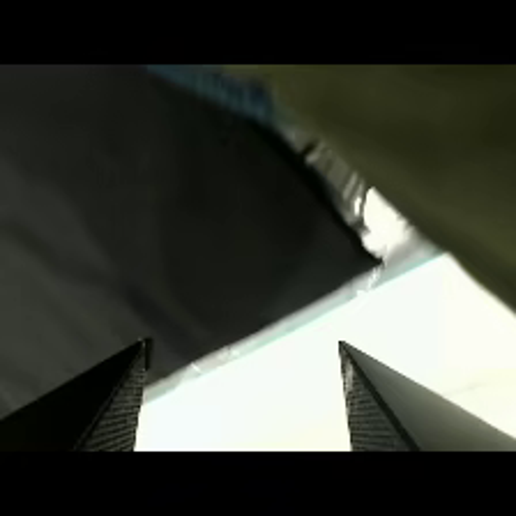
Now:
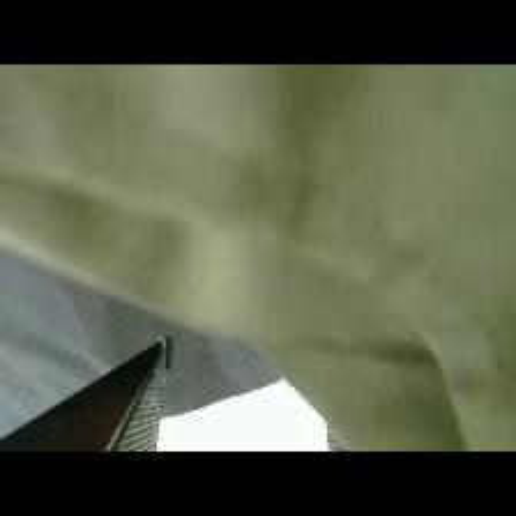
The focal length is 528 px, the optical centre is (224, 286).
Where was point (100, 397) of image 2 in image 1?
on the gripper
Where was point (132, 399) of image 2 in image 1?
on the gripper
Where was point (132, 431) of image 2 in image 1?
on the gripper
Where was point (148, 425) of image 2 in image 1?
on the gripper
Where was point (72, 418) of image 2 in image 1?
on the gripper
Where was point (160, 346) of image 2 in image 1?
on the gripper
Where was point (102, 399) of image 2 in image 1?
on the gripper
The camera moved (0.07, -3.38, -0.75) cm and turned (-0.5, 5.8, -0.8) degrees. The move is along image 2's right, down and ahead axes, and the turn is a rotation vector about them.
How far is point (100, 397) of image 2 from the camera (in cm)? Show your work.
Same point in image 1: it moves with the camera, so can't triangulate
Depth ≈ 12.2 cm
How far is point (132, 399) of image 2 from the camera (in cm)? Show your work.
Same point in image 1: it moves with the camera, so can't triangulate
Depth ≈ 12.4 cm
